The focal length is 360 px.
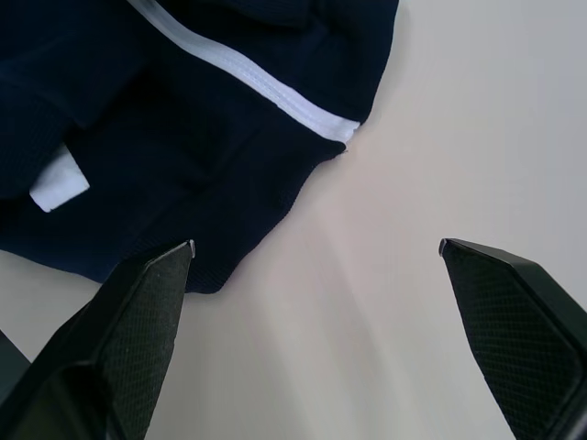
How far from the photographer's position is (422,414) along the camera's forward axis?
146 millimetres

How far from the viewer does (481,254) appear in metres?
0.08

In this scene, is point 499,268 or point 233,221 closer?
point 499,268

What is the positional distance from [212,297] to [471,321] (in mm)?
111

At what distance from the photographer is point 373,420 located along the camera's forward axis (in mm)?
150

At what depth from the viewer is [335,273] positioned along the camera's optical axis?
170 mm

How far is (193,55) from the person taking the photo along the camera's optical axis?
182mm

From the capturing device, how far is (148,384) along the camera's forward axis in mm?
70

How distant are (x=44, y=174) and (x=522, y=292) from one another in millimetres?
161

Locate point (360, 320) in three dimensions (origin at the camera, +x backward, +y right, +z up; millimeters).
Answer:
(-163, 33, -46)

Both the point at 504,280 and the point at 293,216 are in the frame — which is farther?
the point at 293,216

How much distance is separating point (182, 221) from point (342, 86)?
0.363 ft

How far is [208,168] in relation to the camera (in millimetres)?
167

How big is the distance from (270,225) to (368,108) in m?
0.09

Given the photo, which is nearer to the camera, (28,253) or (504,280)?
(504,280)

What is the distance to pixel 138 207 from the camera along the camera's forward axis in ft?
0.48

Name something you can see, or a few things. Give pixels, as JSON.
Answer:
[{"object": "jacket", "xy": [182, 120]}]

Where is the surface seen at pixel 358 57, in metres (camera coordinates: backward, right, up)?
(-0.196, 0.038, 0.089)
